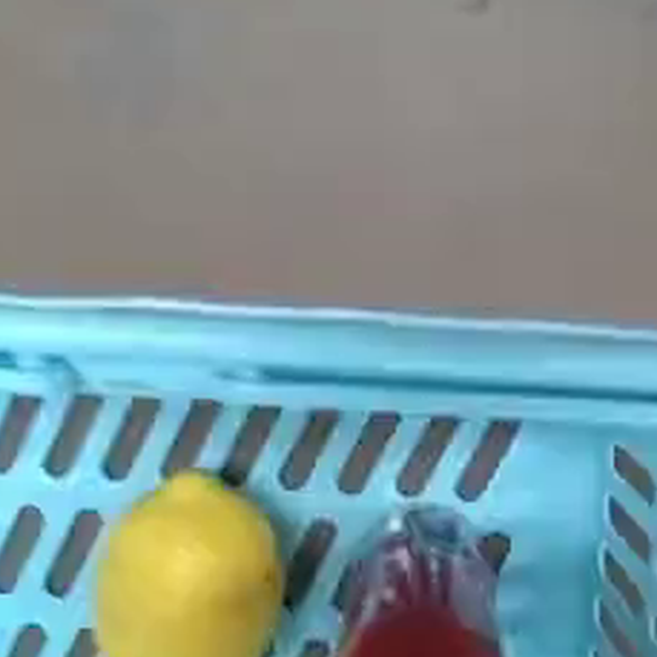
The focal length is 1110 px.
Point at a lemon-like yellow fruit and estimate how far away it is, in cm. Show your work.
Location: (190, 578)
Edges: (102, 649), (274, 534)
Span in pixels = sqrt((274 - 102)^2 + (649 - 534)^2) = 207 px
Actual span ≈ 6.9 cm
Depth = focal length * actual span / span in pixels = 1110 * 6.9 / 207 = 37.0 cm
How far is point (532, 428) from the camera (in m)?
0.405
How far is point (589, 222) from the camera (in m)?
0.393
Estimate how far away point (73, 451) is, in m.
0.414
